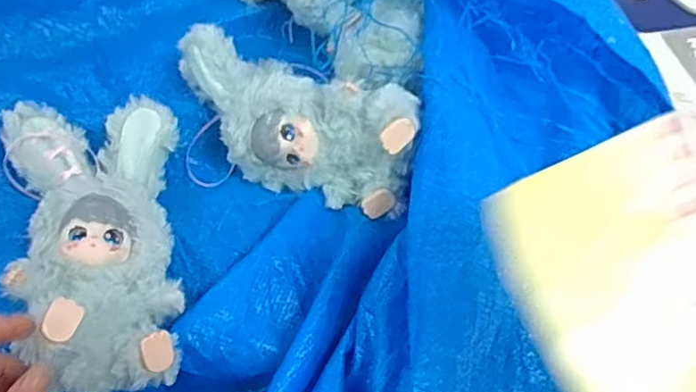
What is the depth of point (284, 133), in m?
0.438
